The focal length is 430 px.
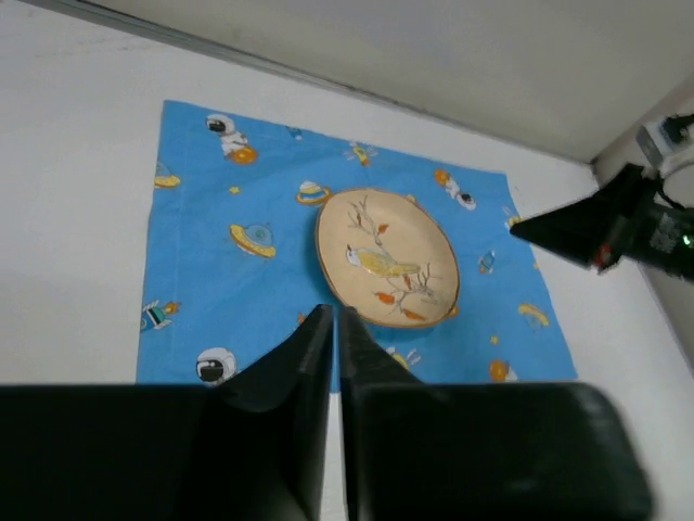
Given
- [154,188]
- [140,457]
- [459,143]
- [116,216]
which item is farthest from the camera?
[459,143]

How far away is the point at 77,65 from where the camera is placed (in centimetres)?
49.1

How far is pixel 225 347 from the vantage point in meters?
0.401

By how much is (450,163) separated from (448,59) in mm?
169

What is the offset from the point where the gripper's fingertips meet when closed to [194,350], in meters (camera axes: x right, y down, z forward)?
(-0.137, 0.060, 0.239)

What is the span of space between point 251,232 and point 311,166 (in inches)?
5.66

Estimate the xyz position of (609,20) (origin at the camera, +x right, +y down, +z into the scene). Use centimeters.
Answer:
(41.3, -39.1, 66.6)

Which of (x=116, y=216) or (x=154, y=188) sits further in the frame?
(x=154, y=188)

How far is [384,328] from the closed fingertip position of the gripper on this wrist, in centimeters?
34.6

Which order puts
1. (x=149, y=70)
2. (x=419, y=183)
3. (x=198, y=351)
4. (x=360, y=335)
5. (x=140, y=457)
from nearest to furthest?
1. (x=140, y=457)
2. (x=360, y=335)
3. (x=198, y=351)
4. (x=149, y=70)
5. (x=419, y=183)

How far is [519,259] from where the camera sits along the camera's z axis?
2.154ft

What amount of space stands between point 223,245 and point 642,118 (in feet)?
2.938

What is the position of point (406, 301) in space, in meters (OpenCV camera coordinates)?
(0.067, 0.042, 0.511)

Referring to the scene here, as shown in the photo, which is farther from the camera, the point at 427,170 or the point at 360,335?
the point at 427,170

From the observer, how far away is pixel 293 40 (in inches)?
24.74

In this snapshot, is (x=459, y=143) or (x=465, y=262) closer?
(x=465, y=262)

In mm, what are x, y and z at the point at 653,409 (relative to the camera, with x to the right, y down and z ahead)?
(451, 213, 623)

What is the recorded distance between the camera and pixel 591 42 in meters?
0.698

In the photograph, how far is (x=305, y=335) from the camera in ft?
0.363

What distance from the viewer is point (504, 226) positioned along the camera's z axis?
68.0cm

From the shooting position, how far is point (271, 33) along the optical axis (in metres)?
0.614

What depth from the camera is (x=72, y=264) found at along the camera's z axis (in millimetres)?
380

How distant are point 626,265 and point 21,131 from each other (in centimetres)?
93.2

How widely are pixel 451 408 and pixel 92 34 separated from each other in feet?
2.180

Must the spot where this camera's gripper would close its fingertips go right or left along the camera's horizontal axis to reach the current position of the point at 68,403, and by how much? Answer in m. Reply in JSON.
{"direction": "left", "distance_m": 0.016}

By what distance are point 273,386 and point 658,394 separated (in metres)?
0.770

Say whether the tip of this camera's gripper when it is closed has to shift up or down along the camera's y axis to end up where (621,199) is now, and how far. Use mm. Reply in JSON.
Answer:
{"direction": "up", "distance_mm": 78}
